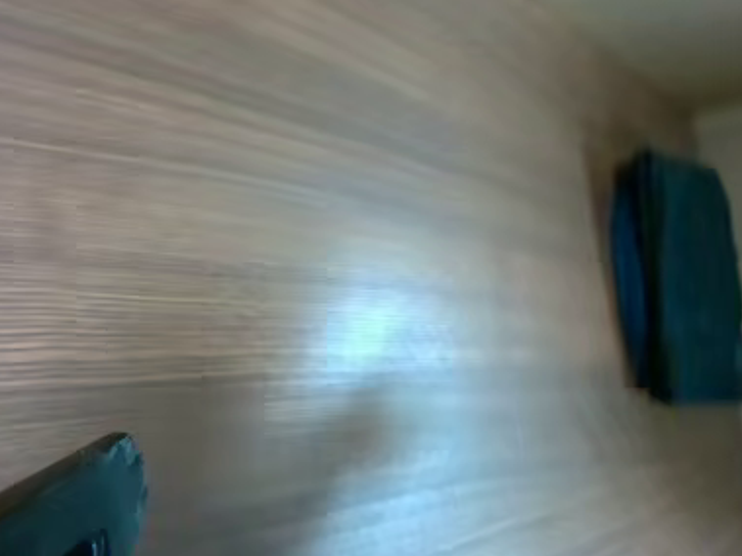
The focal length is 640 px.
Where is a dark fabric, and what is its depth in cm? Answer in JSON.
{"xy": [676, 261], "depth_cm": 68.7}
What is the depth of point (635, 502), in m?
0.628
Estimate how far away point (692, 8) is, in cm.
71.3
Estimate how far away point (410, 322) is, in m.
0.438
